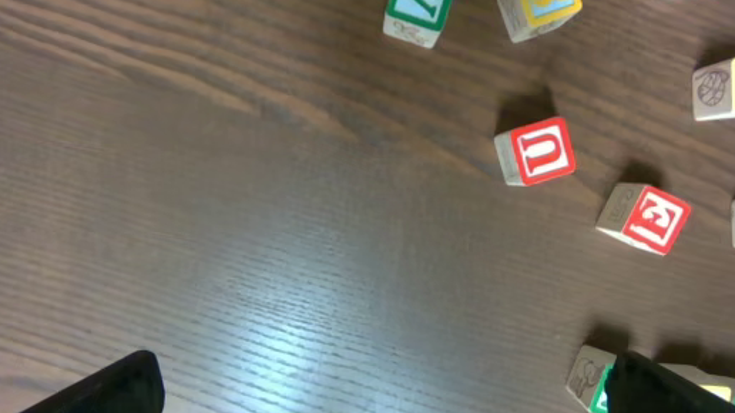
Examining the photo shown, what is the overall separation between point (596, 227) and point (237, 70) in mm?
228

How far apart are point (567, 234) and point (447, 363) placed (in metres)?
0.106

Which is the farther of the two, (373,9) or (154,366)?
(373,9)

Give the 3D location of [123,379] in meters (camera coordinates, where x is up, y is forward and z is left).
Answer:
(-0.032, 0.086, 0.045)

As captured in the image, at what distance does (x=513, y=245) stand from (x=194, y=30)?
221 mm

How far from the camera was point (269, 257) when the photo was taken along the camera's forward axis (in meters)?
0.272

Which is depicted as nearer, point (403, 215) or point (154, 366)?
point (154, 366)

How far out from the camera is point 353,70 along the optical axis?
26.6cm

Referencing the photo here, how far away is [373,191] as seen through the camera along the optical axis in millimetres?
270

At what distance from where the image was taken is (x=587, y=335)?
0.276 metres

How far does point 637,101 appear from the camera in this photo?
26.7 centimetres

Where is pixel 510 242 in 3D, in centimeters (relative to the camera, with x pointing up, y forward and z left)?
(-2.2, 27.3, -8.5)

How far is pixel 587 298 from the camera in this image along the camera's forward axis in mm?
275

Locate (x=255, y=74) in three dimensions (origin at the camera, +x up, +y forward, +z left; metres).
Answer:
(0.075, 0.266, 0.063)

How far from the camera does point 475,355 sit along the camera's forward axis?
0.907 feet

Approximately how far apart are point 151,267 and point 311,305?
3.76 inches

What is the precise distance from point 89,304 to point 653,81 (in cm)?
35.6

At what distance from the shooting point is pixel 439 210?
0.889 feet

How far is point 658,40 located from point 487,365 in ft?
0.712

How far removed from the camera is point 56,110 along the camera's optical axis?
0.267 metres
